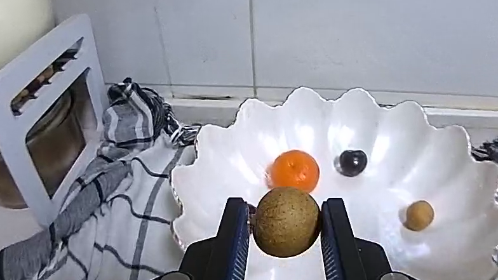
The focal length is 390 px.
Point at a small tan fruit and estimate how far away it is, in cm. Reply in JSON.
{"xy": [417, 215], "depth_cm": 32.6}
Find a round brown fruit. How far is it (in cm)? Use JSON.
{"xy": [287, 221], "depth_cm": 11.0}
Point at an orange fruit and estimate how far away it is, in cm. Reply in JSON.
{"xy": [296, 169], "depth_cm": 35.8}
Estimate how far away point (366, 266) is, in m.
0.083
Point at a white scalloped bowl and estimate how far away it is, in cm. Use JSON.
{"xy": [454, 148], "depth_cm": 36.1}
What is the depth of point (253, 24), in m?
0.413
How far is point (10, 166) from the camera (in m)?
0.271
